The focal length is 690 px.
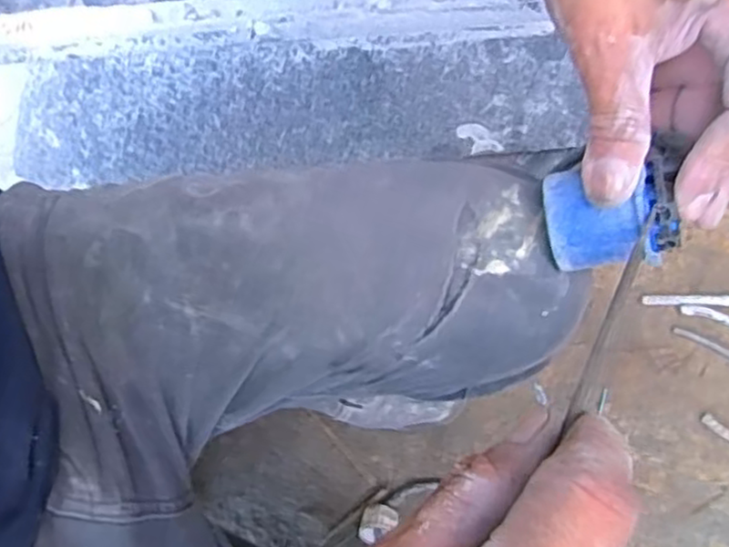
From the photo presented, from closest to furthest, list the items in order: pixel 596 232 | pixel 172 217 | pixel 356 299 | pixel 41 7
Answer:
pixel 596 232
pixel 356 299
pixel 172 217
pixel 41 7

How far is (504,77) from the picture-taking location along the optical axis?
831mm

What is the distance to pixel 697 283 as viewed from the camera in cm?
80.3

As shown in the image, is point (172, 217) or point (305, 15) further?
point (305, 15)

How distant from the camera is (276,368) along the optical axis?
1.165 ft

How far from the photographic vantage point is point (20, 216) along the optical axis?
410mm

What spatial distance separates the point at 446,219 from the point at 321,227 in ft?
0.20

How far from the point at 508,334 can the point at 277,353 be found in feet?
0.38

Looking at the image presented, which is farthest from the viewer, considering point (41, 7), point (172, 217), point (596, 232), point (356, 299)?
point (41, 7)

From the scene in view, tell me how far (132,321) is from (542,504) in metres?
0.26

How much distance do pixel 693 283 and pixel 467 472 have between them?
706 mm

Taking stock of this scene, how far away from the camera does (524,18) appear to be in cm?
81.9

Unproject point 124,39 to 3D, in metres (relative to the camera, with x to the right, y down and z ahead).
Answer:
(-0.276, -0.268, 0.797)

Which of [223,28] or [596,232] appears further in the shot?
[223,28]

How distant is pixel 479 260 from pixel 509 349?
0.146 feet

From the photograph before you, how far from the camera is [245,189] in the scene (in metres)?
0.36

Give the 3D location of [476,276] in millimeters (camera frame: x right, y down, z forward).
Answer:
(49, 1, 303)

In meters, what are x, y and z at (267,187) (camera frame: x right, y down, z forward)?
(-0.050, -0.044, 0.354)

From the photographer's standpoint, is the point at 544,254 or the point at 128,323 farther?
the point at 128,323

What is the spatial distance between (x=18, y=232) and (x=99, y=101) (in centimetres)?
45.3

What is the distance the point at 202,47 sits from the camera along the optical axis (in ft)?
2.61

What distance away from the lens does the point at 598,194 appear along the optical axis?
273 mm

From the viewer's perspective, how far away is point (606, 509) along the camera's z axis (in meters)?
0.16
